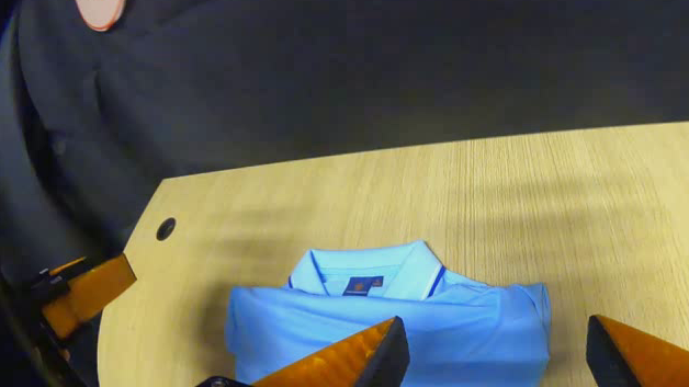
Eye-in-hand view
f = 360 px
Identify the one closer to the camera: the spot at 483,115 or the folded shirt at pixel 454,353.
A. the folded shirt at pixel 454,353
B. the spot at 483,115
A.
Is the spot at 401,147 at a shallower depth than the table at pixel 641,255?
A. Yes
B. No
B.
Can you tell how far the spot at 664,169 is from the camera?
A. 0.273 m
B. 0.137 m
A.
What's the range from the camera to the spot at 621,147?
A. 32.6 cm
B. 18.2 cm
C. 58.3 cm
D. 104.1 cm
A.
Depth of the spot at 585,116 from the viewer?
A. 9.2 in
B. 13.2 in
B.
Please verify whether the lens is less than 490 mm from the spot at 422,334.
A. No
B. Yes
B.
